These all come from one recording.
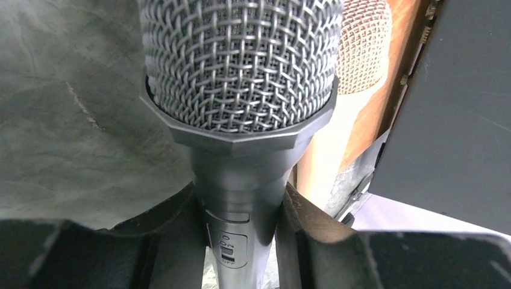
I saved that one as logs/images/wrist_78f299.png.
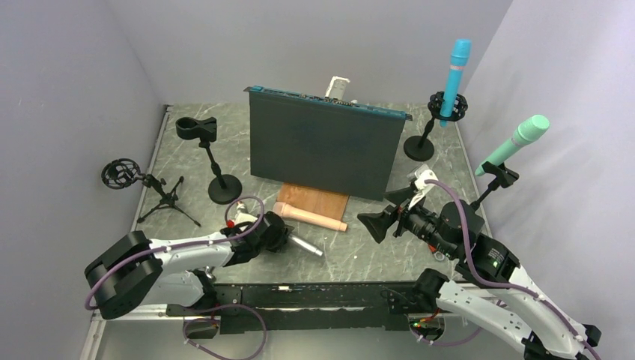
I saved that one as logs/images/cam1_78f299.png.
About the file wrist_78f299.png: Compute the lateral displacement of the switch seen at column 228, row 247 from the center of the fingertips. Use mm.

5 millimeters to the left

